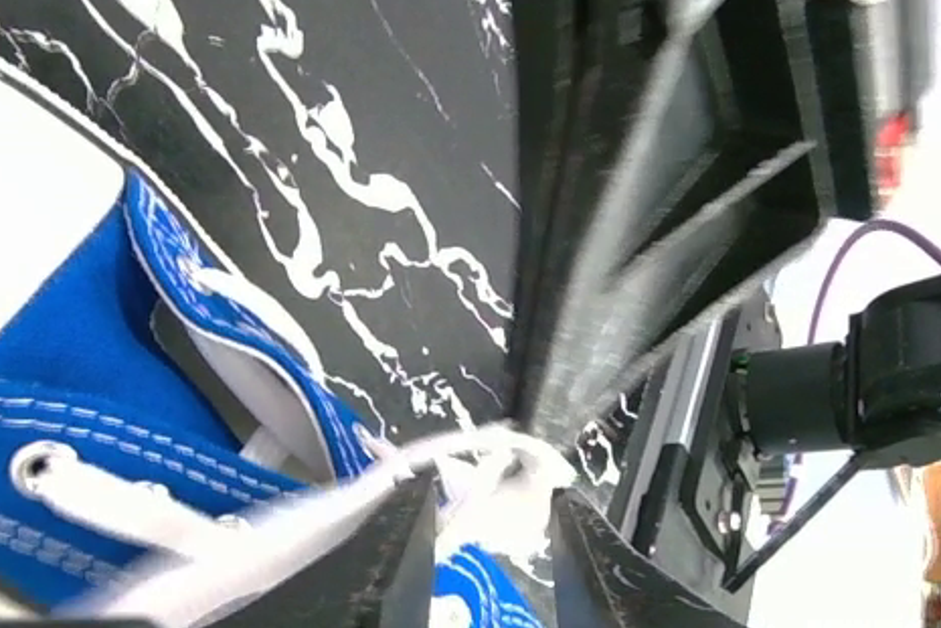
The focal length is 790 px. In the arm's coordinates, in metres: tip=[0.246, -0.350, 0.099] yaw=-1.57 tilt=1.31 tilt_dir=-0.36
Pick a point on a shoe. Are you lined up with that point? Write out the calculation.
Shoe: at (120, 432)
Where the gripper would land if lowered straight down: (470, 505)
Offset right in the image ≈ -0.055 m
Offset up in the image ≈ 0.008 m
Image right, in the arm's axes = (cos(yaw), sin(yaw)) = (cos(-1.57), sin(-1.57)) = (0.001, -1.000)
Image up, in the arm's axes = (-sin(yaw), cos(yaw)) = (1.000, 0.001)
Move = offset right × image right + offset up × image up = -0.055 × (0.001, -1.000) + 0.008 × (1.000, 0.001) = (0.008, 0.055) m
Target = tip + move = (0.246, -0.350) + (0.008, 0.055) = (0.254, -0.295) m
Distance to move = √(0.008² + 0.055²) = 0.056 m
Lined up (within 0.02 m)? 0.056 ≥ 0.02, so no
